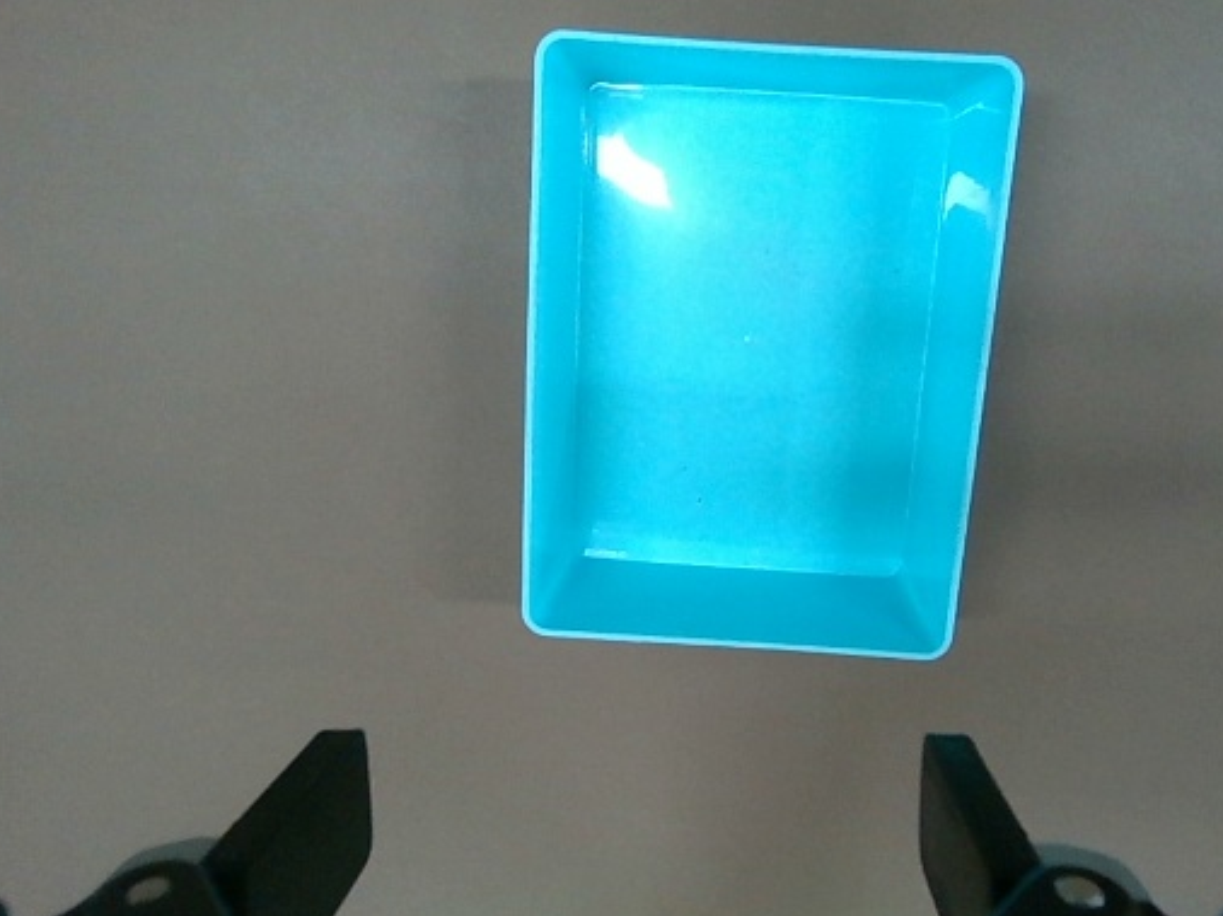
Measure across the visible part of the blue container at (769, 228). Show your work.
Physical size ≈ 24.7 cm
Opposite edges: (531, 332), (987, 359)
Size in pixels = sqrt((987 - 531)^2 + (359 - 332)^2) = 457 px
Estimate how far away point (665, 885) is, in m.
0.672
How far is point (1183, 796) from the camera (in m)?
0.652
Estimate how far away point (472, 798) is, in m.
0.660
